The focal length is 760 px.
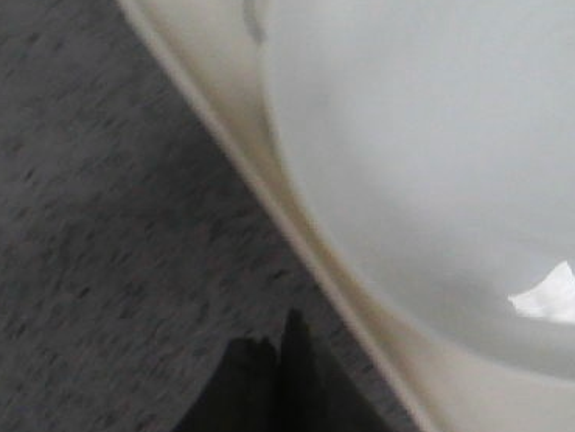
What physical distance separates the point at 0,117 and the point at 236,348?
6.83 inches

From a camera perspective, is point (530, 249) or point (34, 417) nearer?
point (530, 249)

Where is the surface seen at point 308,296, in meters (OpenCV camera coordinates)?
(0.007, 0.026, 0.243)

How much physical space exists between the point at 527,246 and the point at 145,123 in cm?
12.7

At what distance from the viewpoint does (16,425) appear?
25.2 cm

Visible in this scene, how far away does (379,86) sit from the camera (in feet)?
0.779

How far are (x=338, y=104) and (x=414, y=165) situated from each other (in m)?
0.030

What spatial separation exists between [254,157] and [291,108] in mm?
20

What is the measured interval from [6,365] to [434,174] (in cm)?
15.3

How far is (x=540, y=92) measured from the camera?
233 mm

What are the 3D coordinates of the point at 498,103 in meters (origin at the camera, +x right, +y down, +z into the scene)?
(0.064, -0.034, 0.234)

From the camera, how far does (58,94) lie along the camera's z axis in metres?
0.253

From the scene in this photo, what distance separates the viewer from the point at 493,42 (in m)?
0.235

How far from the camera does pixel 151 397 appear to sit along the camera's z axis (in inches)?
9.74

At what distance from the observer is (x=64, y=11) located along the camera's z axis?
25.4cm

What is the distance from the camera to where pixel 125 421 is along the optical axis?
24.8 cm

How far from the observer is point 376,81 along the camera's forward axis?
0.237 meters

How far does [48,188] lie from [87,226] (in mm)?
18

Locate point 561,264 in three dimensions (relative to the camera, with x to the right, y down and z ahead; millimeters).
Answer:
(82, 15, 228)

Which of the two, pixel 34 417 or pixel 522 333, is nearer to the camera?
pixel 522 333
